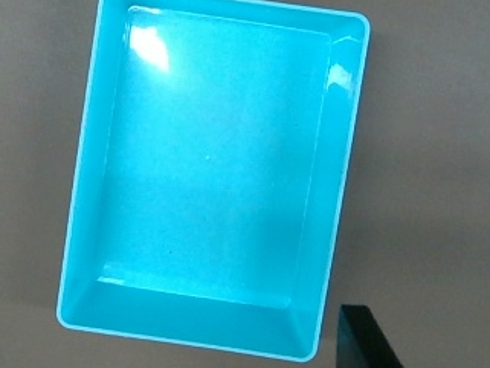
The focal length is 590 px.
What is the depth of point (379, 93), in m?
0.63
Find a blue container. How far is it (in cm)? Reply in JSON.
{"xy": [220, 109], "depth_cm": 63.0}
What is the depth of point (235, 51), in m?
0.63
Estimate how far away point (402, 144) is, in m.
0.63
